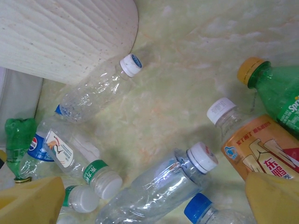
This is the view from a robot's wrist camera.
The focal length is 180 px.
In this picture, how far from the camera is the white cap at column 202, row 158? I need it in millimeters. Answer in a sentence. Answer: That's 190mm.
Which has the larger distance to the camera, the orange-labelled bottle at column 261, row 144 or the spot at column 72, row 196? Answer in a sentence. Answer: I think the spot at column 72, row 196.
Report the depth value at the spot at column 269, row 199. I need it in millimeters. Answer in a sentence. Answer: The camera is 75mm from the spot at column 269, row 199.
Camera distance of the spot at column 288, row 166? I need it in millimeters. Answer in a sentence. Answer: It's 137mm away.
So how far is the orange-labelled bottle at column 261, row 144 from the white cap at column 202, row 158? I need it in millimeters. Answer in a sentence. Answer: It comes to 59mm.
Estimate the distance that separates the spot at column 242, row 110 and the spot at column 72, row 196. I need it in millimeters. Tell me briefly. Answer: About 275mm.
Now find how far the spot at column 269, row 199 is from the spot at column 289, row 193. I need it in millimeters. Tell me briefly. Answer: Somewhere around 10mm.
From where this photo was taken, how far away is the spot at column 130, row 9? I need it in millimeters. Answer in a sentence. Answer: The depth is 319mm.
